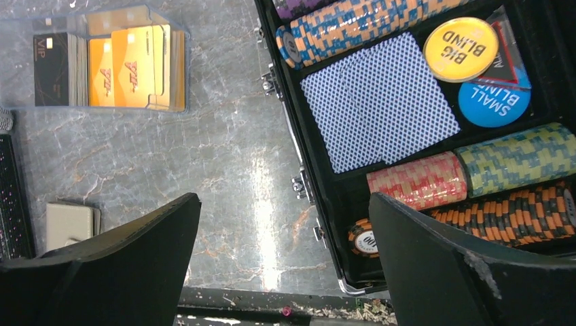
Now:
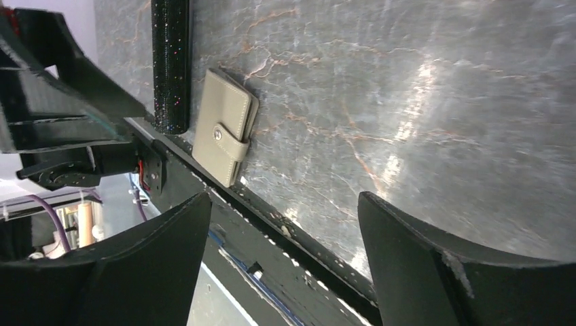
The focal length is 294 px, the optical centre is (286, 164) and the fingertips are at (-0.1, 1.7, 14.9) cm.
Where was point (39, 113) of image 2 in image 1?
out of view
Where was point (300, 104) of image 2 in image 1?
[130, 199]
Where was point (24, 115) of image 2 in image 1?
out of view
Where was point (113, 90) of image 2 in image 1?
out of view
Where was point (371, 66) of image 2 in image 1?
[163, 161]
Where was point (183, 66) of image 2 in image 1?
[19, 211]
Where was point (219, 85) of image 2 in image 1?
[61, 211]
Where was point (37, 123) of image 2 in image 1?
out of view
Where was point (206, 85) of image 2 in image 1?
[48, 215]
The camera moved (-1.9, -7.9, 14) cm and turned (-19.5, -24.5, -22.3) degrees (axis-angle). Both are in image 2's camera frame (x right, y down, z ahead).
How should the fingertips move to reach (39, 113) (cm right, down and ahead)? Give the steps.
Same point in image 1: out of view, so can't triangulate
Depth by eye ~ 22.5 cm
Right of the camera ~ -19.1 cm
Down from the camera ~ -3.9 cm
Offset = (right, down, depth) - fingertips = (-19.1, -3.9, 22.5) - (-0.1, 1.7, 14.9) = (-19.0, -5.6, 7.6) cm
Is that point where the fingertips would close? no
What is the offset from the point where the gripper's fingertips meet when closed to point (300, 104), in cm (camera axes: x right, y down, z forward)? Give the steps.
Same point in image 1: (130, 199)
Lens distortion: small
Corrected for the turn = (130, 199) rotated by (19.5, 24.5, 22.3) degrees = (281, 66)
Disparity in y = 66 - 104 = -38 px
Pixels from centre = 66 - 164 = -98 px
Depth = (focal length * move down - pixels from centre * move ahead) / disparity = (294 * (-7.9) - (-98) * 14) / (-38) = (-2322.6 - (-1372)) / (-38) = -950.6 / (-38) = 25.0 cm
Right of the camera = (x - centre x) * depth / focal length = (300 - 286) * 25.0 / 294 = 1.2 cm
Down from the camera = (y - centre y) * depth / focal length = (104 - 164) * 25.0 / 294 = -5.1 cm
Offset = (right, down, depth) - fingertips = (1.2, -5.1, 25.0) - (-0.1, 1.7, 14.9) = (1.3, -6.8, 10.1) cm
Is that point where the fingertips would close? no
